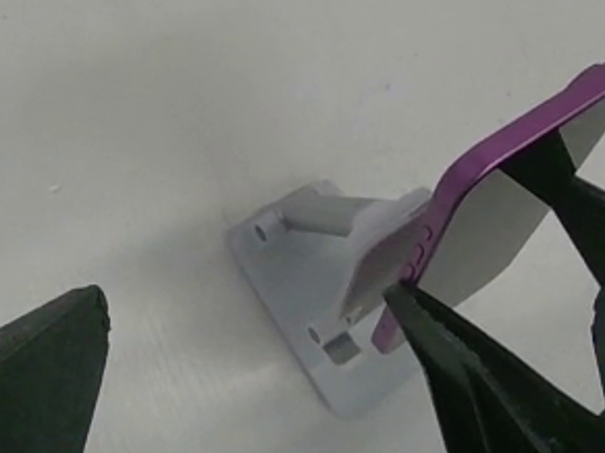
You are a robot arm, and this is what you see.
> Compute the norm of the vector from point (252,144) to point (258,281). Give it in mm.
70 mm
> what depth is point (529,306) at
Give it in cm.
46.1 cm
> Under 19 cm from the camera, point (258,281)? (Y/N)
N
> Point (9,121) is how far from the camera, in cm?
37.5 cm
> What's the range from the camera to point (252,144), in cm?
41.6 cm
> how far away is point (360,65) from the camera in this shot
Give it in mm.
447 mm
